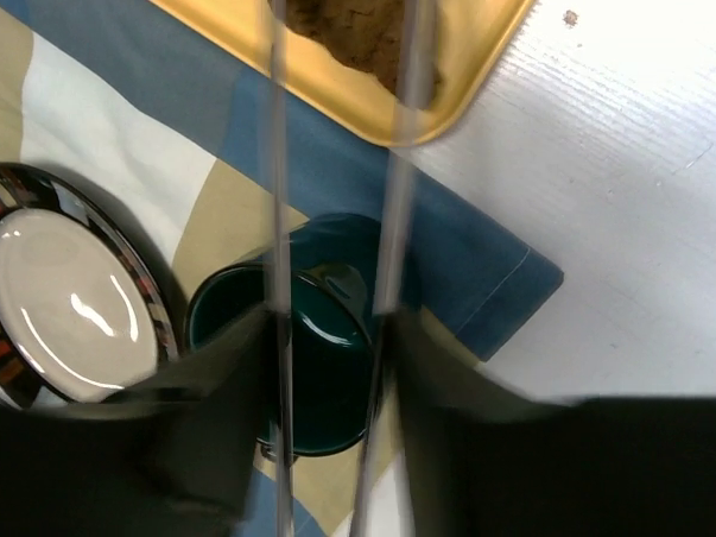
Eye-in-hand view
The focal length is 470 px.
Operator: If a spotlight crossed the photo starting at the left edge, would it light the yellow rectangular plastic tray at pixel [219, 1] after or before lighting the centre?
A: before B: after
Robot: A
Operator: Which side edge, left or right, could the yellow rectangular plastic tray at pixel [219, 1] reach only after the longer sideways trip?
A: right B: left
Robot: A
